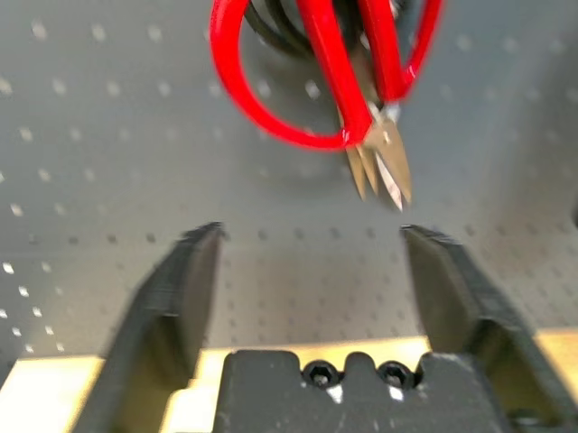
Q: whether the spot at (84, 242) is farther from the viewer than the spot at (125, 125)
Reply YES or NO.
A: YES
Q: What depth does the camera see the spot at (486, 43) at in m? Digits only.
A: 0.169
Q: Who is nearer to the camera, the spot at (335, 352) or the spot at (161, 42)?
A: spot at (161, 42)
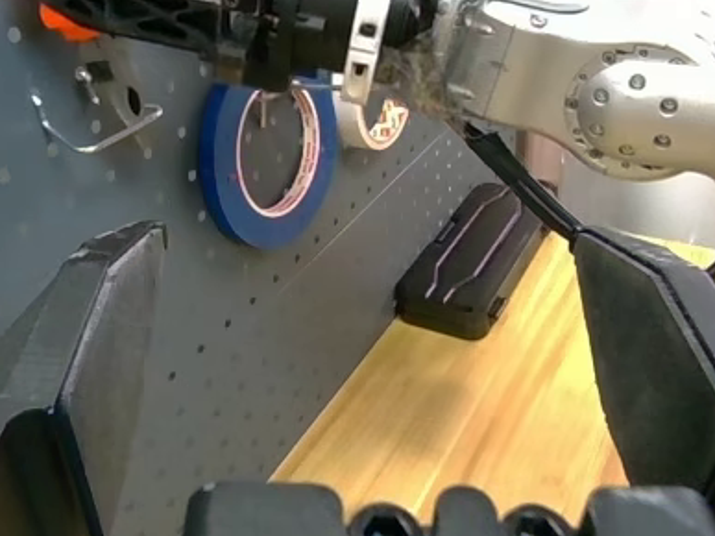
Q: whether the spot at (680, 39) is farther from the viewer than the spot at (643, 255)
Reply YES or NO.
A: YES
Q: What depth does the camera see the spot at (697, 141) at in m? Digits only.
A: 0.241
Q: Who is nearer to the camera, the spot at (512, 272) or the spot at (157, 21)?
A: spot at (157, 21)
